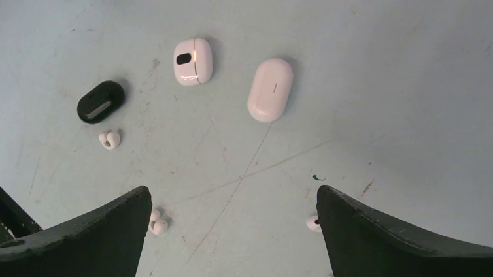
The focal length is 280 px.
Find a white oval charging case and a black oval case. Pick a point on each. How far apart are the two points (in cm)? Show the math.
White oval charging case: at (272, 81), depth ≈ 28.4 cm
Black oval case: at (103, 99), depth ≈ 34.0 cm
Difference in the image plane ≈ 19.8 cm
Depth difference = 34.0 - 28.4 = 5.6 cm
Straight-line distance = sqrt(difference in the image plane^2 + depth difference^2) = sqrt(19.8^2 + 5.6^2) = 20.6 cm
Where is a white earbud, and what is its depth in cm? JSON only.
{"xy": [109, 138], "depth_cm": 34.3}
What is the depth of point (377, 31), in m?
0.283
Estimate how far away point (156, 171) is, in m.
0.335
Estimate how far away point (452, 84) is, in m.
0.259
